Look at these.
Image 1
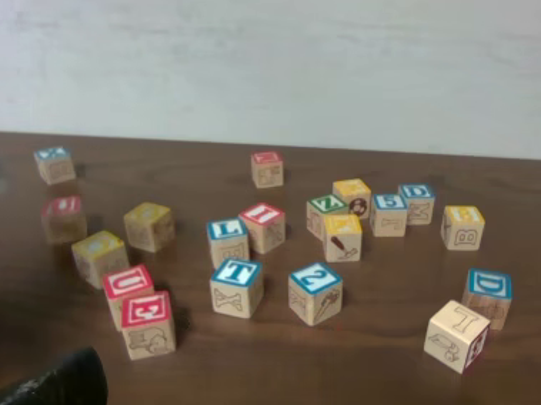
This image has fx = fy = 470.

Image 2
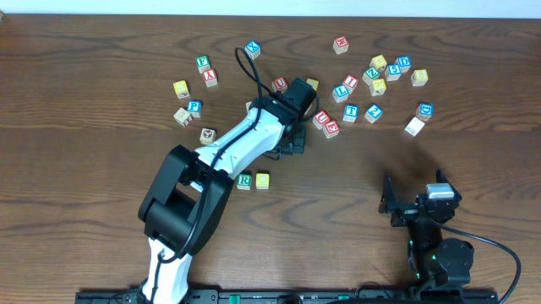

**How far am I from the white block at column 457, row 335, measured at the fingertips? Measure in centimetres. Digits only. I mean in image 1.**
22.0

